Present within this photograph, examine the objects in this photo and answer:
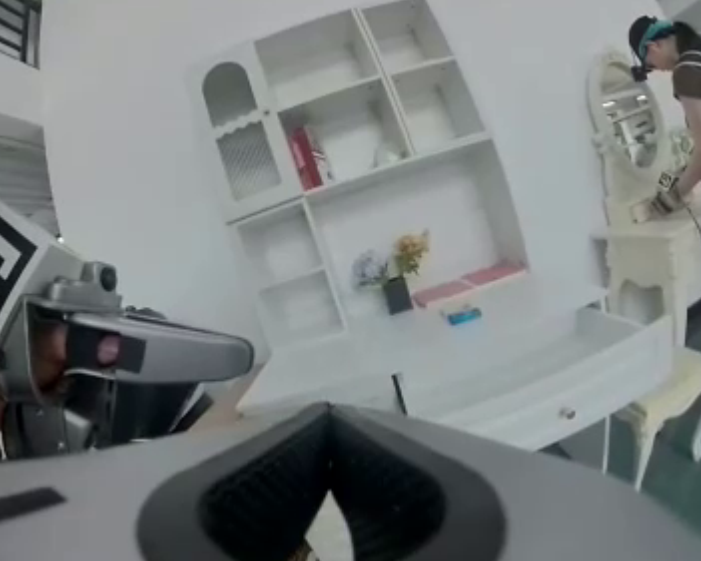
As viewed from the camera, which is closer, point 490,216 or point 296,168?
point 296,168

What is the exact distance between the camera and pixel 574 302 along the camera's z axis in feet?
2.272

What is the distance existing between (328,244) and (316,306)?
0.275 meters

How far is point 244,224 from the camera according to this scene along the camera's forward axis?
1.043m

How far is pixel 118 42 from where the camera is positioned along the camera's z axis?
1.097 metres

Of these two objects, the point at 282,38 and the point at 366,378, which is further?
the point at 282,38

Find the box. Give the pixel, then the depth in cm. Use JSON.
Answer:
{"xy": [464, 316], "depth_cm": 83.4}

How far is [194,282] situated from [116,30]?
5.017ft

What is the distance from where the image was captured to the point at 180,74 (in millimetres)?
1137

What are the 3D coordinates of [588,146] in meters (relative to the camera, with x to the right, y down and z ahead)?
(1.173, -0.635, 1.179)

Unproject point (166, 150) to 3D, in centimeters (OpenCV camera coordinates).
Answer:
(-86.4, -60.5, 120.0)

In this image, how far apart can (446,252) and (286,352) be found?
0.775m

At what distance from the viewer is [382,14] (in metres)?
0.953

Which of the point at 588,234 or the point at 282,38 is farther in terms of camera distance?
the point at 588,234

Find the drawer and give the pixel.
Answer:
[552,372]

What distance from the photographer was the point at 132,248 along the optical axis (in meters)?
1.280

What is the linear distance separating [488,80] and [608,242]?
0.934 metres

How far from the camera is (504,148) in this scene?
118.9 cm

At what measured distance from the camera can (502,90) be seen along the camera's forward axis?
1145 mm
